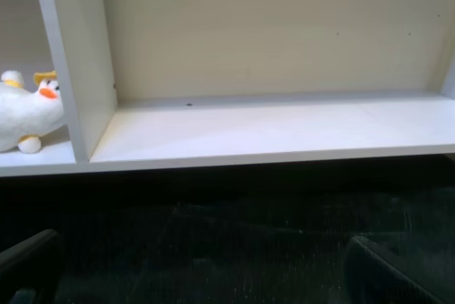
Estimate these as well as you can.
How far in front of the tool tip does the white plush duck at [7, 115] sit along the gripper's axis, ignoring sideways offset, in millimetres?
203mm
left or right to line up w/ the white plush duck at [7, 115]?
Left
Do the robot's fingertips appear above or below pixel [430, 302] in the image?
Above
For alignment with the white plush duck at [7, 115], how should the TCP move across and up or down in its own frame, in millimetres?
Left: 205mm, down: 41mm
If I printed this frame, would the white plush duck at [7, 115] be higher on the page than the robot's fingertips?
Yes
